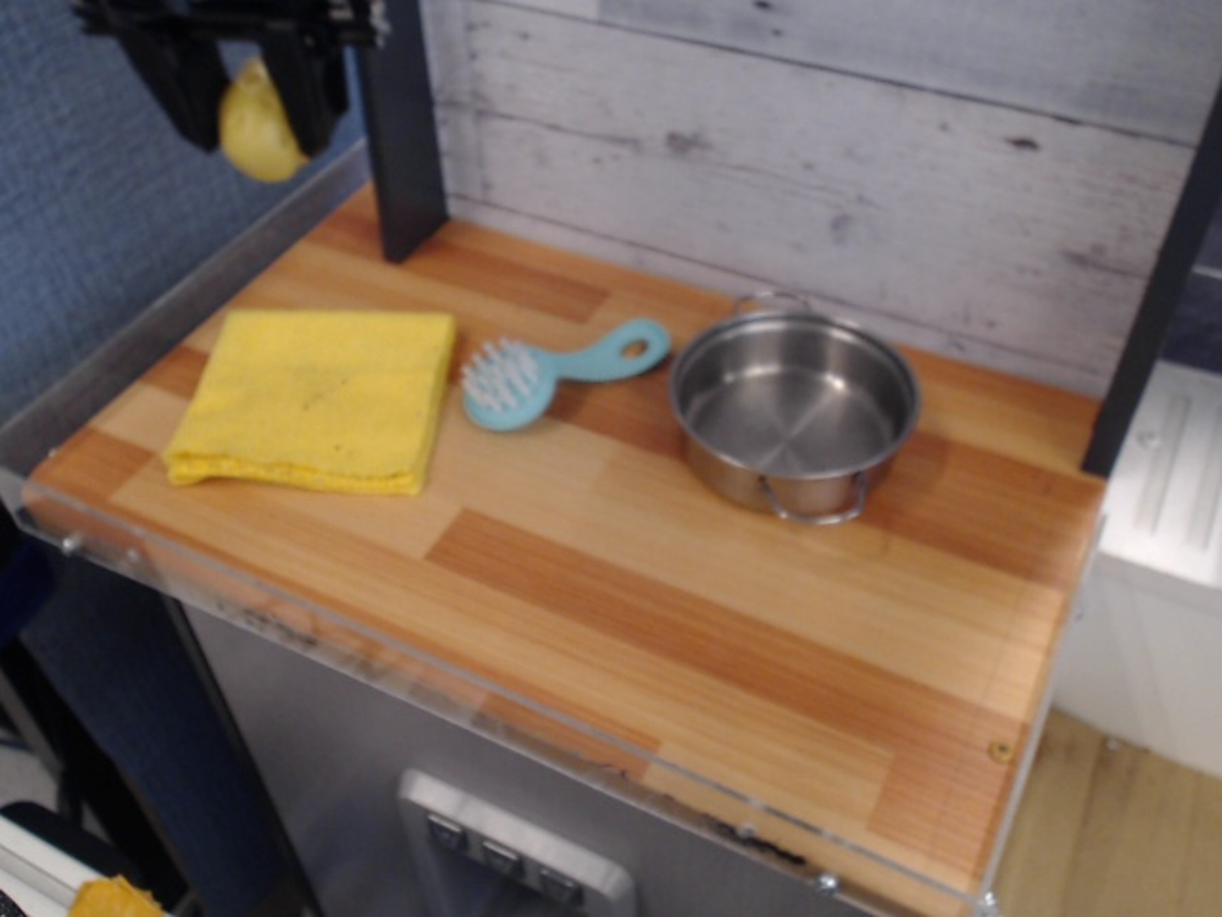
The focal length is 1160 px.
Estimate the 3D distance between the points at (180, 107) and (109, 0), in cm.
3.7
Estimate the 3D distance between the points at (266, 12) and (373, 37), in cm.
3.4
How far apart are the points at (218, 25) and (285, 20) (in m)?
0.029
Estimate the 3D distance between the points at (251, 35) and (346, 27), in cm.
3.3
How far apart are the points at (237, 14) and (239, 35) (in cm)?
0.8
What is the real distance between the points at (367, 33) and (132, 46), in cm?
7.6
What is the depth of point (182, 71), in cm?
37.4
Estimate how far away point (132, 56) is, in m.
0.364
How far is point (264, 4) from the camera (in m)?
0.357
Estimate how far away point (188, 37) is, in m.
0.366
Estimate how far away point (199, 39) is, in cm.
36.6
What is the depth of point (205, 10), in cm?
35.8
